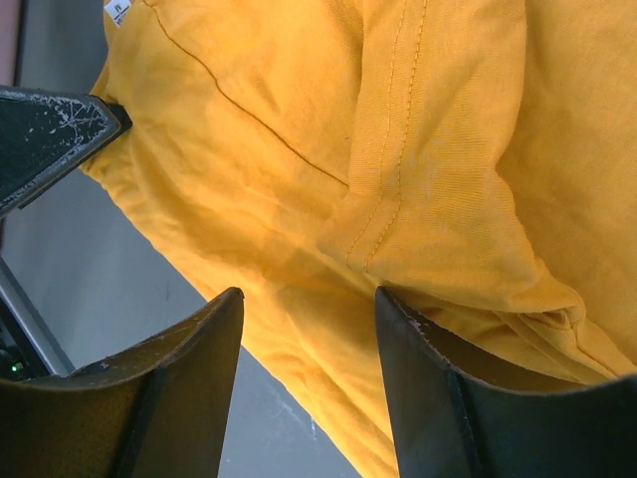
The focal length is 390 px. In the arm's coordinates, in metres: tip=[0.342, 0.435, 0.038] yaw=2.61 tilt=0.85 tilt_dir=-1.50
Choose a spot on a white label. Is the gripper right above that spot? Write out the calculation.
White label: at (115, 14)
Spot straight below the gripper: (317, 290)
Error right in the picture ≈ -0.099 m
Error up in the picture ≈ 0.113 m
Picture right, in the arm's axes = (cos(yaw), sin(yaw)) = (cos(2.61), sin(2.61)) = (-0.862, 0.507)
Picture up, in the arm's axes = (-sin(yaw), cos(yaw)) = (-0.507, -0.862)
Move = error right × picture right + error up × picture up = -0.099 × (-0.862, 0.507) + 0.113 × (-0.507, -0.862) = (0.028, -0.148) m
New position = tip + move = (0.342, 0.435) + (0.028, -0.148) = (0.370, 0.287) m
Length of the move = √(0.028² + (-0.148)²) = 0.151 m
Lined up (within 0.02 m)? 0.151 ≥ 0.02, so no
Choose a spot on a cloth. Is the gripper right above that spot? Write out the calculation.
Cloth: at (321, 151)
Spot straight below the gripper: (317, 290)
Error right in the picture ≈ 0.004 m
Error up in the picture ≈ 0.053 m
Picture right, in the arm's axes = (cos(yaw), sin(yaw)) = (cos(2.61), sin(2.61)) = (-0.862, 0.507)
Picture up, in the arm's axes = (-sin(yaw), cos(yaw)) = (-0.507, -0.862)
Move = error right × picture right + error up × picture up = 0.004 × (-0.862, 0.507) + 0.053 × (-0.507, -0.862) = (-0.030, -0.044) m
New position = tip + move = (0.342, 0.435) + (-0.030, -0.044) = (0.312, 0.391) m
Length of the move = √((-0.030)² + (-0.044)²) = 0.053 m
Lined up (within 0.02 m)? 0.053 ≥ 0.02, so no
